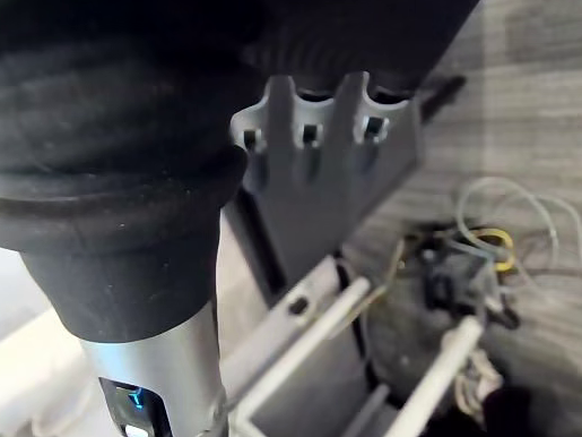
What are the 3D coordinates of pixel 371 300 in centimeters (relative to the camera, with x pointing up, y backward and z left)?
(-29.9, -127.5, -29.9)

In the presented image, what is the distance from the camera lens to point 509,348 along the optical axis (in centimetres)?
99.2

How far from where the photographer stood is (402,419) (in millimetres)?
887

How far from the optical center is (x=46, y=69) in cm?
9.4

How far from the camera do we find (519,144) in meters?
0.691

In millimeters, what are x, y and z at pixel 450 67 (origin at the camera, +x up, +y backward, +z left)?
(296, -689, -312)

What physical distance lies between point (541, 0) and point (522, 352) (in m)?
0.867

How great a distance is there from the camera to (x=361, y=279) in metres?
1.228

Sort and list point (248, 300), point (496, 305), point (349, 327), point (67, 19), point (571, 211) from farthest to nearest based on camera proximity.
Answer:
point (349, 327), point (496, 305), point (571, 211), point (248, 300), point (67, 19)

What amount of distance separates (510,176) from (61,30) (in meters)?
0.835

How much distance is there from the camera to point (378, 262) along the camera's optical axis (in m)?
1.144

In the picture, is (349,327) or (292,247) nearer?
(292,247)

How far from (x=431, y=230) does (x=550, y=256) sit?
261mm

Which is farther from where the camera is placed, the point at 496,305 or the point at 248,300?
the point at 496,305

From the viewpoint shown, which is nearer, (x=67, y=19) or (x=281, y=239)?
(x=67, y=19)

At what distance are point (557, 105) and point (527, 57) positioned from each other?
101 millimetres

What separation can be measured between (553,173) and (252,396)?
0.935 meters

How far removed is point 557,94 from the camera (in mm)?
601

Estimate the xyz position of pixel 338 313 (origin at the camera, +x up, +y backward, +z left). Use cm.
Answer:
(-31.5, -116.2, -16.3)

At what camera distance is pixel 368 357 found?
1.516 m

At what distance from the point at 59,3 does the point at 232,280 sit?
0.996ft

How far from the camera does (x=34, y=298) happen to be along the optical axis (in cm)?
65.2

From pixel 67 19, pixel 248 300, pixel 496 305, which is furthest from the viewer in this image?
pixel 496 305
